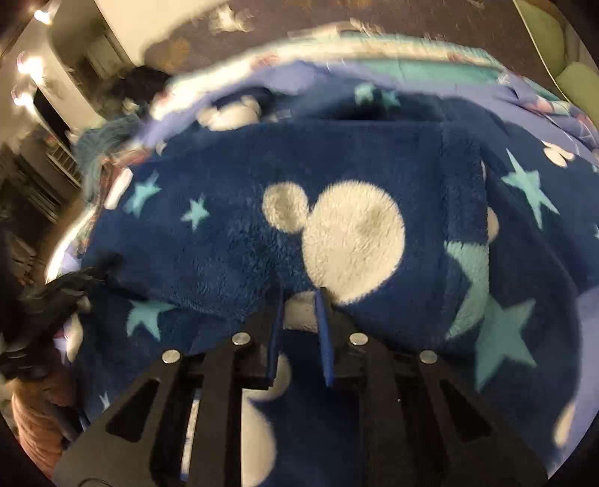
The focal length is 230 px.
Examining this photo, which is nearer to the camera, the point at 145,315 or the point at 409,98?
the point at 145,315

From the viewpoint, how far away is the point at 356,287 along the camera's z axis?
10.1 cm

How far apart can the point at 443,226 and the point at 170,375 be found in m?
0.12

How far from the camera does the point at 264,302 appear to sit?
111mm

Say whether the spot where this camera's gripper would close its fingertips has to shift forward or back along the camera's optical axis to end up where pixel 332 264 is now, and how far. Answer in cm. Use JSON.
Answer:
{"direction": "back", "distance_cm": 2.0}

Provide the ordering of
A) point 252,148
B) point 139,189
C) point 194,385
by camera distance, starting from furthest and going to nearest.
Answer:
point 139,189
point 252,148
point 194,385

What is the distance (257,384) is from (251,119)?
0.713 ft

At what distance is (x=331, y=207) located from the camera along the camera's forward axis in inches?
4.58

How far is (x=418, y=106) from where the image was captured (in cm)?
15.5

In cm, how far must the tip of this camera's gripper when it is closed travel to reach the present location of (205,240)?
7.0

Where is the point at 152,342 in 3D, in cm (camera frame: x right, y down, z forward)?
(-9.4, 6.7, 11.4)

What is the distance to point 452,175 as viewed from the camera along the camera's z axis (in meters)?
0.10

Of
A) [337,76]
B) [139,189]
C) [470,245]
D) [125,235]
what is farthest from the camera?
[337,76]

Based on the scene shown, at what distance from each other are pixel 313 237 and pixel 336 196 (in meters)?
0.02

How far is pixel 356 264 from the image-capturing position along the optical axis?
104 mm

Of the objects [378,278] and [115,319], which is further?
[115,319]

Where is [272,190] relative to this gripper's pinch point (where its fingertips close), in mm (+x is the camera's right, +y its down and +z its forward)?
(-17, -64, 1)

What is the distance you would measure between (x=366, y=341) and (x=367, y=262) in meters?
0.04

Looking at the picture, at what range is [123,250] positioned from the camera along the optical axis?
0.16m

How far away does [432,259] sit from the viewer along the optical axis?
0.292 ft

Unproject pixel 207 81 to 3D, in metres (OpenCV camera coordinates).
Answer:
(-0.329, -0.557, 0.637)

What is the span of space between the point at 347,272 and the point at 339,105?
0.413ft

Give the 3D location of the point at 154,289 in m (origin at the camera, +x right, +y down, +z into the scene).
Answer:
(-0.101, 0.036, 0.135)

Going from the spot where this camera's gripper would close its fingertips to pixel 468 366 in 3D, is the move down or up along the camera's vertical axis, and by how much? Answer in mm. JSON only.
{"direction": "down", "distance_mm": 20}

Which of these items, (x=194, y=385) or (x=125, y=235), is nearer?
(x=194, y=385)

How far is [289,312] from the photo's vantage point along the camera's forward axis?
0.11m

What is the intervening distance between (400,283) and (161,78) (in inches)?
49.80
